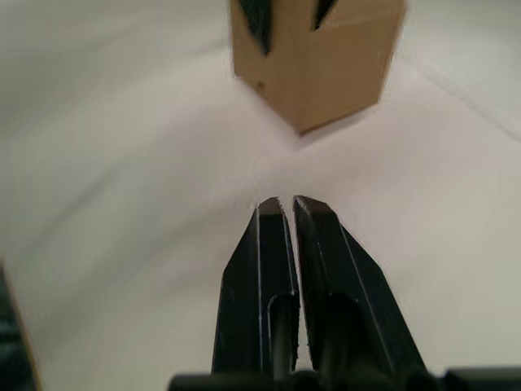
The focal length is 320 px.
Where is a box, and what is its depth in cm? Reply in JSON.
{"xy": [313, 56], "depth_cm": 19.5}
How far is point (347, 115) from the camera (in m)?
0.248
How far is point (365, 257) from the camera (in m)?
0.069
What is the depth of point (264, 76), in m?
0.237
